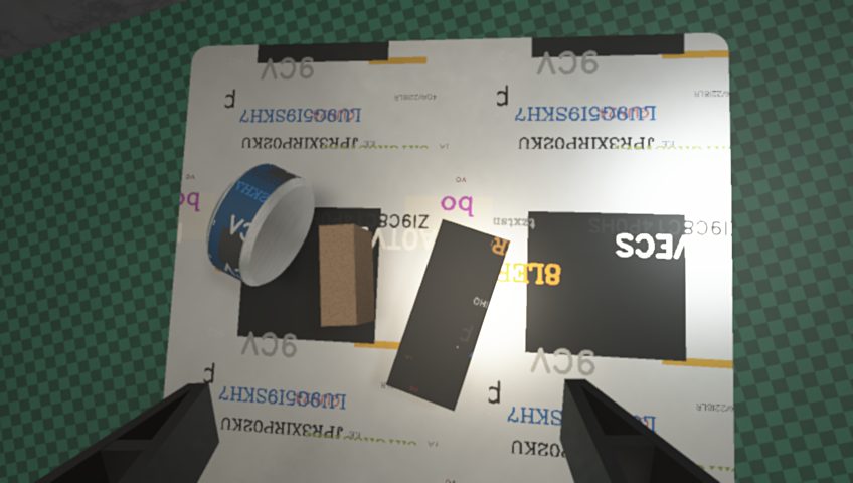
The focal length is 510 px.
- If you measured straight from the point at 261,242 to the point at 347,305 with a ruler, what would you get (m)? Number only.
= 0.071
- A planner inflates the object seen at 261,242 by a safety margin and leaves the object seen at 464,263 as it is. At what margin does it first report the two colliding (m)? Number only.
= 0.100
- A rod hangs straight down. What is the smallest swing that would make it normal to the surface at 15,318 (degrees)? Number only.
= 0
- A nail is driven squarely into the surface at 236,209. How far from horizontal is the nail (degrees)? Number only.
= 83
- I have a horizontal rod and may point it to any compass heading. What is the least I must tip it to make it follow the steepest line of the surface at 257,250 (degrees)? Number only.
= 89
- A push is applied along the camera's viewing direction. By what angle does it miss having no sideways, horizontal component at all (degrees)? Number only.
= 9
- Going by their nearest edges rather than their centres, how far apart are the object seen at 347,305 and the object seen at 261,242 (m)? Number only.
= 0.024
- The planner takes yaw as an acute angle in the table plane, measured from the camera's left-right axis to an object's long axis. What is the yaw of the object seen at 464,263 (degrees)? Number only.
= 71
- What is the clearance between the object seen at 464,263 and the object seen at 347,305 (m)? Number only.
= 0.030
